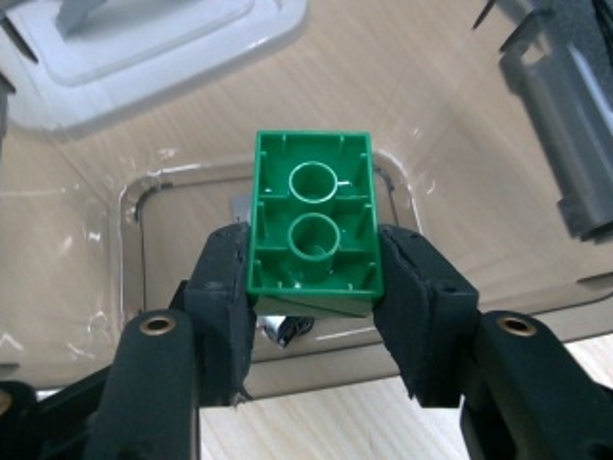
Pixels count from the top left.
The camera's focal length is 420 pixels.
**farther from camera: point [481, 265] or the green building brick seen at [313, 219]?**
point [481, 265]

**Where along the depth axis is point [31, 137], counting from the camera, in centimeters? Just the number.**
17.3

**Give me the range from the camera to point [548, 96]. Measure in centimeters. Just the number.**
18.4

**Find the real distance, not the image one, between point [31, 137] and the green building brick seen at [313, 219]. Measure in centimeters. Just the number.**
15.2

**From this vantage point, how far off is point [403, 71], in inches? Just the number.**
12.9

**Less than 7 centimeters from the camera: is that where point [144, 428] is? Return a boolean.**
True

